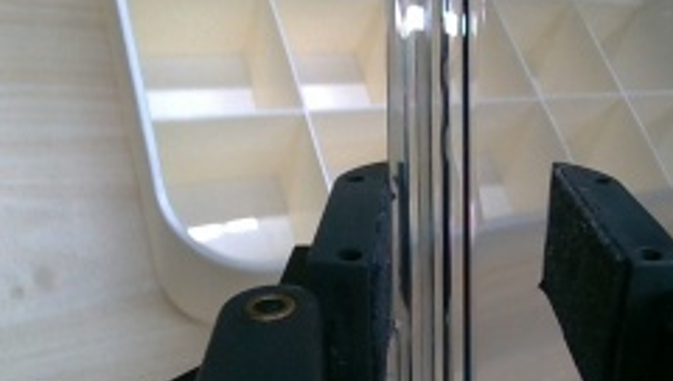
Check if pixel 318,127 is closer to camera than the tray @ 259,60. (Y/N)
Y.
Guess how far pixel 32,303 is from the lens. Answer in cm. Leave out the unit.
22
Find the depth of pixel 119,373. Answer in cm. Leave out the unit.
22
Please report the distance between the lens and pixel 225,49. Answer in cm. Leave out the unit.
29
